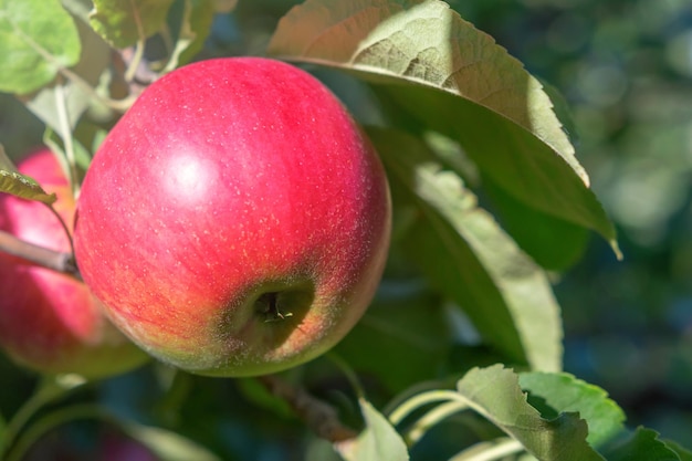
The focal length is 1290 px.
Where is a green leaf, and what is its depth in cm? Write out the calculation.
Location: (472, 255)
Edges: (377, 129), (558, 370)
Apparent size = sqrt((558 - 377)**2 + (370 - 129)**2) = 301 px
Real size ~ 8.2 cm
Distance from the camera = focal length * real size / apparent size = 1290 * 8.2 / 301 = 35.1 cm
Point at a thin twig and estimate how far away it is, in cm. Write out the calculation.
Location: (311, 410)
Edges: (262, 376), (353, 438)
Apparent size = sqrt((353 - 262)**2 + (438 - 376)**2) = 110 px
Real size ~ 2.9 cm
Distance from the camera = focal length * real size / apparent size = 1290 * 2.9 / 110 = 34.0 cm
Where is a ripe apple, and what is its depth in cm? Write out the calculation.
Location: (234, 219)
Edges: (192, 372), (279, 62)
Apparent size = sqrt((279 - 192)**2 + (372 - 62)**2) = 322 px
Real size ~ 7.0 cm
Distance from the camera = focal length * real size / apparent size = 1290 * 7.0 / 322 = 28.0 cm
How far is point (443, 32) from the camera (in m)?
0.283
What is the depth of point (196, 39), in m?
0.318
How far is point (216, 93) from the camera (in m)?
0.283
